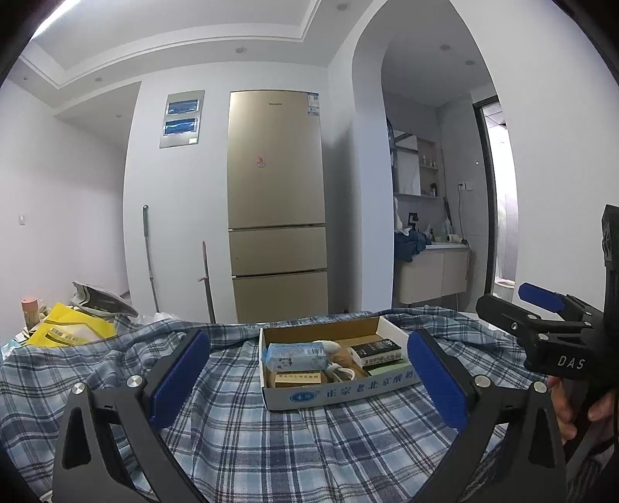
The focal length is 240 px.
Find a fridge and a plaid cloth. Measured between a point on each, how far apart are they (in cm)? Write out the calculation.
Fridge: at (276, 192), depth ≈ 121.4 cm
Plaid cloth: at (377, 447), depth ≈ 18.5 cm
Difference in the image plane ≈ 61.0 cm
Depth difference = 121.4 - 18.5 = 102.9 cm
Total distance = √(difference in the image plane² + depth difference²) = √(61.0² + 102.9²) = 119.6 cm
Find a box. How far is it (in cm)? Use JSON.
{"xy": [351, 332], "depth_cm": 45.5}
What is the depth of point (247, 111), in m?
1.102
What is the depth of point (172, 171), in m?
1.483
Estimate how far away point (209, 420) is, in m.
0.226
